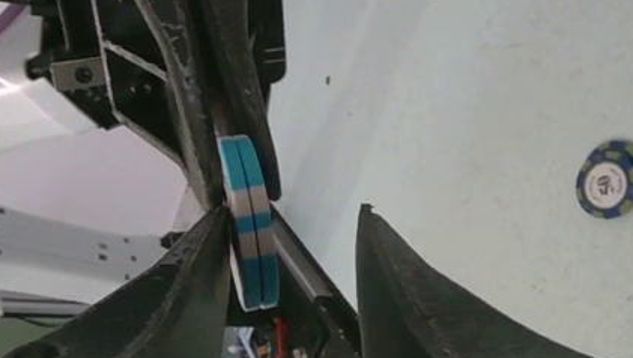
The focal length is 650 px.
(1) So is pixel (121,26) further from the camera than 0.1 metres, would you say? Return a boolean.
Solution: True
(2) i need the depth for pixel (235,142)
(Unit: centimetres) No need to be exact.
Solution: 15
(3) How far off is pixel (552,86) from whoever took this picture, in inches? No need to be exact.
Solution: 17
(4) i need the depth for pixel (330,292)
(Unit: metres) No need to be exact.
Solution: 0.62
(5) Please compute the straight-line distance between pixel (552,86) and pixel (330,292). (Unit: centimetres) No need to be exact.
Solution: 29
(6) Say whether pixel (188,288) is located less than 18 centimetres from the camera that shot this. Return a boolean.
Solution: True
